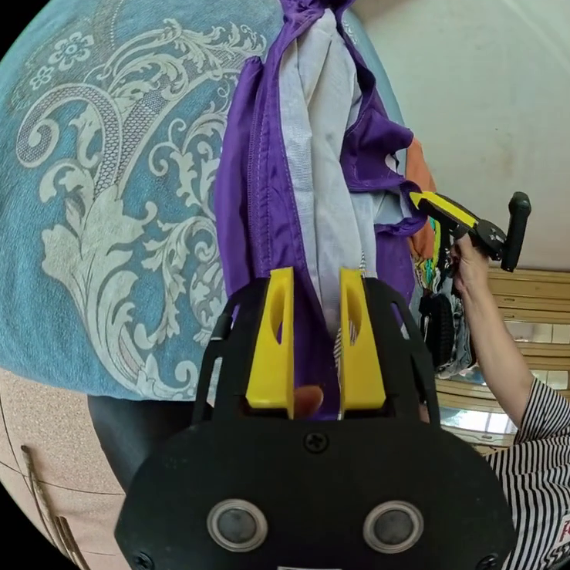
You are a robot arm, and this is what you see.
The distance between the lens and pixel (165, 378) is 16.8 centimeters.
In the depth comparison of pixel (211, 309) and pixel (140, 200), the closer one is pixel (140, 200).
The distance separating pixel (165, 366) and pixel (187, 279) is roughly 7.9 centimeters.
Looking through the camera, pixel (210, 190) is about 19.3 centimeters away.
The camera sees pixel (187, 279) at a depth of 18.4 centimeters.
